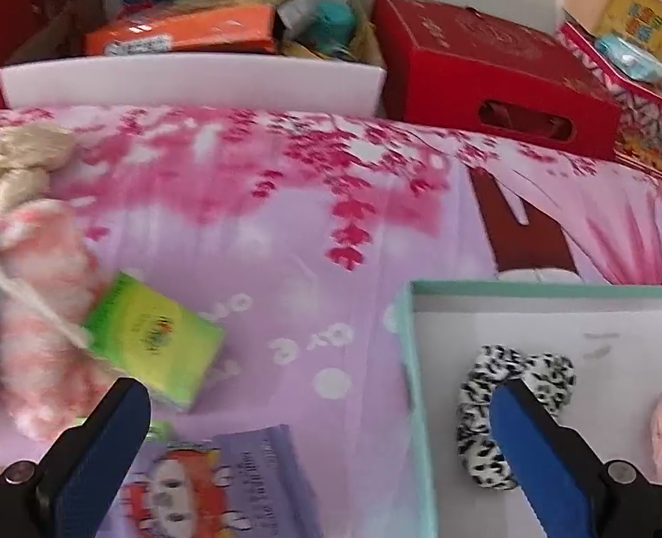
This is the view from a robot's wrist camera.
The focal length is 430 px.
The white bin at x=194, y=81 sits 357 millimeters from the camera.
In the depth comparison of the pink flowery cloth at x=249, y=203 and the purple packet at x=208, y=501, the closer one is the purple packet.
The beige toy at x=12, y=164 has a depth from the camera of 232 millimeters.
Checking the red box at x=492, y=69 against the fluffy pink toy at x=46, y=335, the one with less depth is the fluffy pink toy.
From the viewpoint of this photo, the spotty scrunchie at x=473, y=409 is 188 millimeters away.
